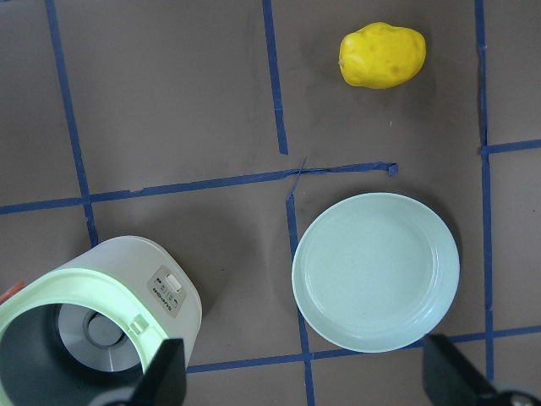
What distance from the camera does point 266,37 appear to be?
442mm

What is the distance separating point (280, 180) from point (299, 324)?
0.188m

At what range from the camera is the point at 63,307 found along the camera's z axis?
1.412ft

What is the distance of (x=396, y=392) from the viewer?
20.44 inches

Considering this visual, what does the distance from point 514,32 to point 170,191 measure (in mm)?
439

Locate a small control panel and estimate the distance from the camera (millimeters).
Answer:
(168, 293), 390 millimeters

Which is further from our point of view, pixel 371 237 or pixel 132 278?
pixel 371 237

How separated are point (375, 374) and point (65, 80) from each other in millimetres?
528

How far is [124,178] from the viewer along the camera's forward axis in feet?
1.539

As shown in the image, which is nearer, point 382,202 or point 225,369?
point 382,202

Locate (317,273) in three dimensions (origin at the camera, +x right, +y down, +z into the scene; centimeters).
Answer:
(5.1, 9.0, 48.1)

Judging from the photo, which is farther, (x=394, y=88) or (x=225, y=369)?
(x=225, y=369)

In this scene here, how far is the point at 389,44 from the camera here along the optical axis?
393 mm

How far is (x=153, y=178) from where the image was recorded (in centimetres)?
46.9

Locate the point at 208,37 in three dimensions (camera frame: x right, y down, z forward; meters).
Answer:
(-0.076, -0.184, 0.442)

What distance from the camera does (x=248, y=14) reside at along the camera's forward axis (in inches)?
17.23

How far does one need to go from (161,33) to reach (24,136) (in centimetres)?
20.3

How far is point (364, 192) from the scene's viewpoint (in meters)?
0.474
